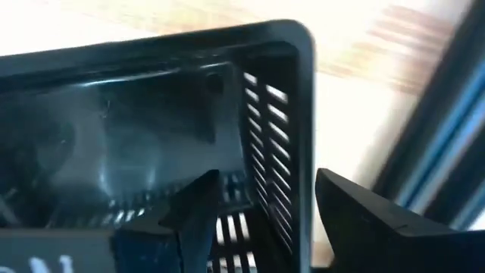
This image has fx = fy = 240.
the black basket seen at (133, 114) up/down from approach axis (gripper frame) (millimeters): up: 22
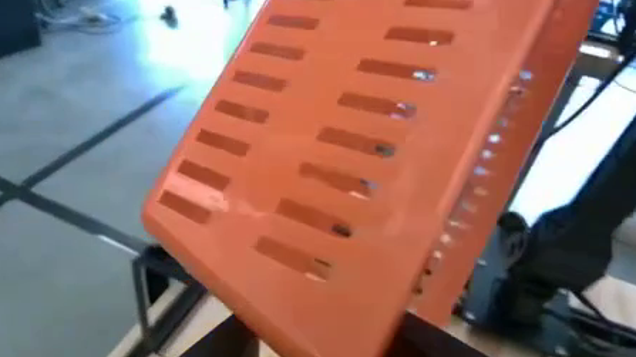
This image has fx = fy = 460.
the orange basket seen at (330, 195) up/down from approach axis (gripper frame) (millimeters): up: 32
